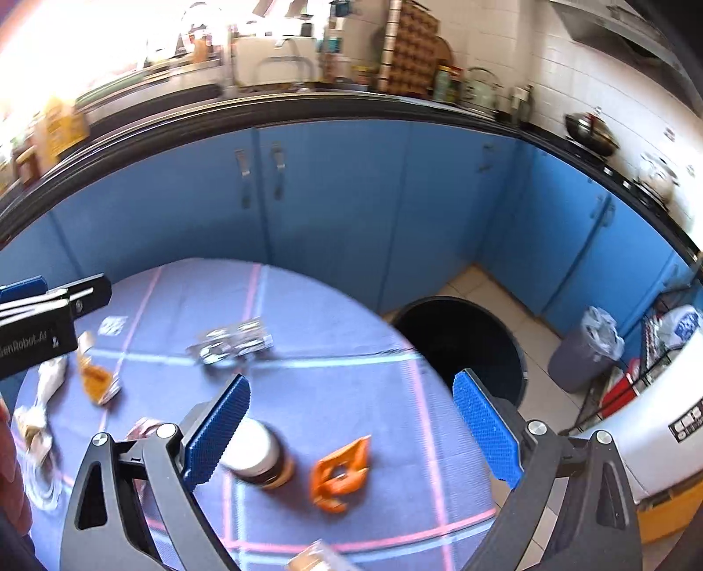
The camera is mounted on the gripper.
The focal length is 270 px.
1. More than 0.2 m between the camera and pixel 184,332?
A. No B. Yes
B
